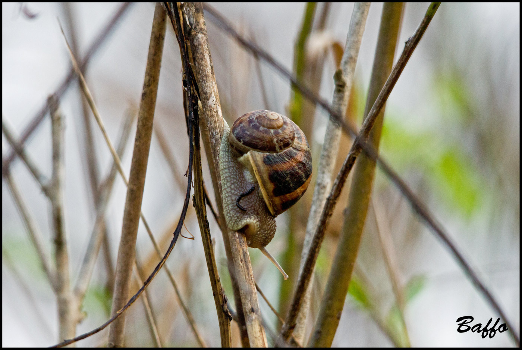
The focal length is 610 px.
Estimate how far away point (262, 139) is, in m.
0.229
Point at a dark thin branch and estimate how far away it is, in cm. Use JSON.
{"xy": [365, 146], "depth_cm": 17.3}
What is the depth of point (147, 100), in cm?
19.4
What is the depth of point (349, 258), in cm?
22.3
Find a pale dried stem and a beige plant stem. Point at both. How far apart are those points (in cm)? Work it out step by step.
Pale dried stem: pixel (137, 176), depth ≈ 19.9 cm
Beige plant stem: pixel (358, 188), depth ≈ 22.6 cm
Difference in the image plane ≈ 7.7 cm
Depth difference = 22.6 - 19.9 = 2.7 cm
Straight-line distance = sqrt(difference in the image plane^2 + depth difference^2) = sqrt(7.7^2 + 2.7^2) = 8.2 cm
